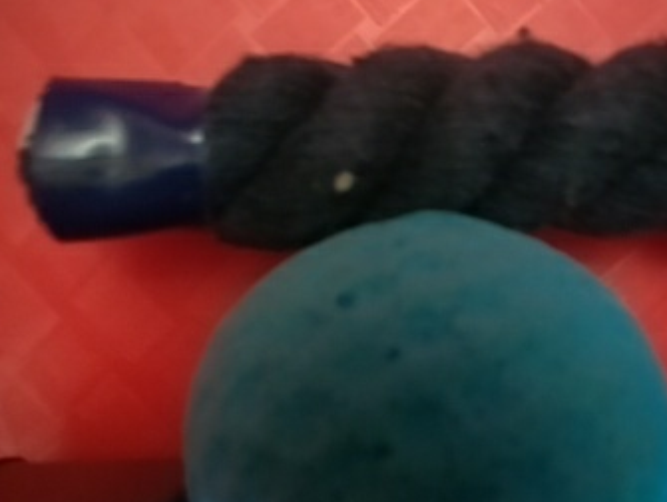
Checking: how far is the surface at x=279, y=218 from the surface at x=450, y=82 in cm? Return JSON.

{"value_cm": 2.0}

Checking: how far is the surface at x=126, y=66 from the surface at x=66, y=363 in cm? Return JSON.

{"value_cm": 3.3}

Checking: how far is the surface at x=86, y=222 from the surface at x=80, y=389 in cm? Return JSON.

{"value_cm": 2.5}

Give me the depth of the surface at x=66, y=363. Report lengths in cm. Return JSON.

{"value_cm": 7.5}

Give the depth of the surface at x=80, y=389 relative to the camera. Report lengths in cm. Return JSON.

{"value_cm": 7.5}

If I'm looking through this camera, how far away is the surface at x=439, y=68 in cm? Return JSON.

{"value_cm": 6.0}

